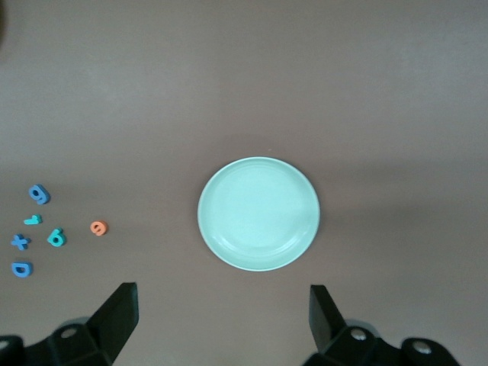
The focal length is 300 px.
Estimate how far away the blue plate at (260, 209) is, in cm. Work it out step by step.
Real size ≈ 20.0 cm
Edges: (197, 214), (319, 214)
Size in the image = 319 - 197 = 122 px
Distance = focal length * real size / size in the image = 300 * 20.0 / 122 = 49.2 cm
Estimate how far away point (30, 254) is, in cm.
54.6
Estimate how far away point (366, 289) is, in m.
0.534
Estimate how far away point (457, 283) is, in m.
0.524
